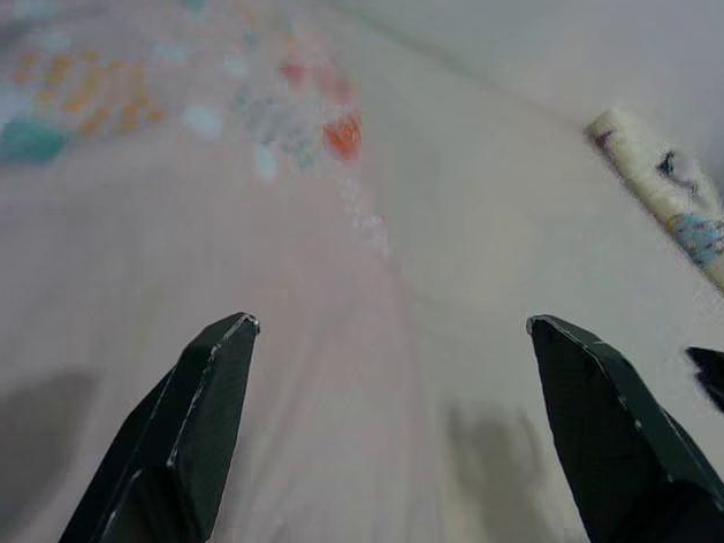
Pixel x=596, y=436 — depth?
83 mm.
Pixel x=197, y=394 — depth?
78 mm.
Pixel x=169, y=425 — depth?
72 mm.
